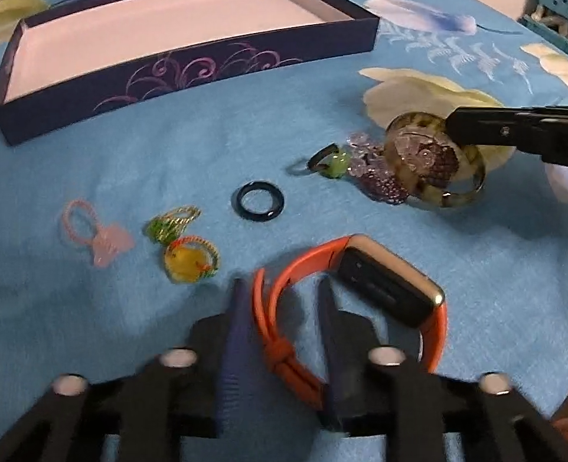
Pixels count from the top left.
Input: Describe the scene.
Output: Several small accessories, including rings, hair ties and a watch-like band with an orange strap, are spread over a blue floral cloth. An open box with a pale interior and dark, swirl-patterned sides sits at the back. Dark gripper parts show at the bottom, and another dark arm-like part reaches in from the right.
Input: Guess how far point (446, 287) is from the lens. In inches, please. Format: JSON
Output: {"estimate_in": 5.9}
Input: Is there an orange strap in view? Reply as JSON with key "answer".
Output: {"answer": "yes"}
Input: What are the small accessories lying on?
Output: A blue floral cloth
